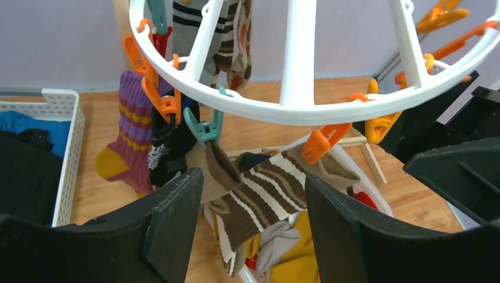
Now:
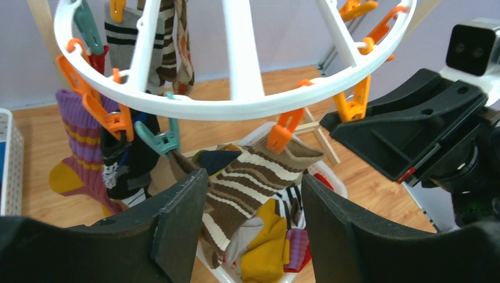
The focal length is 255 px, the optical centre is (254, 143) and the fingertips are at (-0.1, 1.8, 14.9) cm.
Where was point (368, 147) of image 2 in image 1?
[452, 183]
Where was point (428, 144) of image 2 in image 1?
out of view
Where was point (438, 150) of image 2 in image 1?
out of view
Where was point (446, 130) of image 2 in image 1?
out of view
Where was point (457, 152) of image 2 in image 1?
out of view
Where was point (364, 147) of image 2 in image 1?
[446, 183]
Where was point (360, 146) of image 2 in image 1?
[441, 181]
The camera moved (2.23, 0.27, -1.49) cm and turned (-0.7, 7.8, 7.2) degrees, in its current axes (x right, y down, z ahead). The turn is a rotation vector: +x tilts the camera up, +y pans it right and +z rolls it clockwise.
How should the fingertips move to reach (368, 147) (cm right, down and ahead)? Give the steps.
Same point in image 1: (452, 183)
Lens distortion: small
With the camera's turn undone = (452, 183) rotated by (0.7, -7.8, -7.2) degrees = (404, 156)
Shift in x = 404 - 368 = 36 px
Pixels from centre = 404 - 254 = 150 px
Depth = (focal length * move right - pixels from centre * move ahead) / shift = (255 * 2.23 - 150 * (-1.49)) / 36 = (568.65 - (-223.5)) / 36 = 792.15 / 36 = 22.0 cm
Right of the camera = (x - centre x) * depth / focal length = (368 - 254) * 22.0 / 255 = 9.8 cm
Down from the camera = (y - centre y) * depth / focal length = (147 - 143) * 22.0 / 255 = 0.3 cm
Offset = (right, down, depth) - fingertips = (9.8, 0.3, 22.0) - (-0.1, 1.8, 14.9) = (9.9, -1.5, 7.1) cm
Between the fingers? no
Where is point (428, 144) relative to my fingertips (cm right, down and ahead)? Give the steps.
Same point in image 1: out of view, so can't triangulate
Estimated depth: about 21.3 cm
Right of the camera: about 14.7 cm
Down from the camera: about 0.1 cm
Offset = (right, down, depth) - fingertips = (14.7, 0.1, 21.3) - (-0.1, 1.8, 14.9) = (14.8, -1.7, 6.4) cm
Between the fingers? no
